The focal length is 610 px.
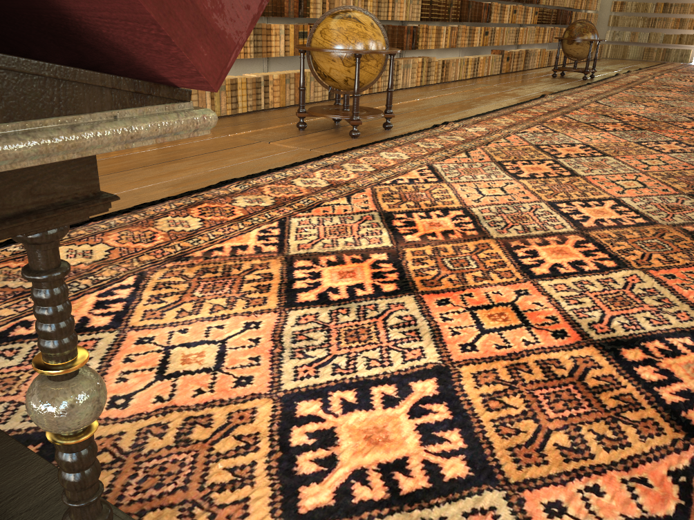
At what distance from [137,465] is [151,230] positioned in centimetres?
226

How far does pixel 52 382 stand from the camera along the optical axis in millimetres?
1234

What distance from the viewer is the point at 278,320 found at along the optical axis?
2853 mm

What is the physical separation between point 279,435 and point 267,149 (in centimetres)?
484

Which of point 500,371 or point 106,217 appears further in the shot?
point 106,217

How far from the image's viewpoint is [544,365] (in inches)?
101

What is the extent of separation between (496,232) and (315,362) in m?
2.11

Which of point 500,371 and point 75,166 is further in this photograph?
point 500,371

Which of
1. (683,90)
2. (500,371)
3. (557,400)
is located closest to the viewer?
(557,400)

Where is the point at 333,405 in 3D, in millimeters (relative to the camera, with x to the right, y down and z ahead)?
(-50, 537, 2247)

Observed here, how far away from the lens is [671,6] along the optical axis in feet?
81.1

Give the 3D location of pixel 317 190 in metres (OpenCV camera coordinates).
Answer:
(-0.24, -0.57, 4.98)

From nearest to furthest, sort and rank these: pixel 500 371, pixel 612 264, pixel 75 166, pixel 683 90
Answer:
pixel 75 166 < pixel 500 371 < pixel 612 264 < pixel 683 90

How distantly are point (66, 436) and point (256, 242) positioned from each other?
8.46 feet

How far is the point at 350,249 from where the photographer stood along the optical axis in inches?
148

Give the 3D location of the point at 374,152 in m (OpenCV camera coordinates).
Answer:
(0.28, -1.12, 6.42)

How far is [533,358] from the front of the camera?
2.62m

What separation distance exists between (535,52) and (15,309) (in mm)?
18186

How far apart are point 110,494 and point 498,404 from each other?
137 cm

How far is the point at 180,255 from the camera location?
3.55 metres

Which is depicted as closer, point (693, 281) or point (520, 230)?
point (693, 281)

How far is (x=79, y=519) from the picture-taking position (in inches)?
53.8

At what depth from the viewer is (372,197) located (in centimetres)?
486
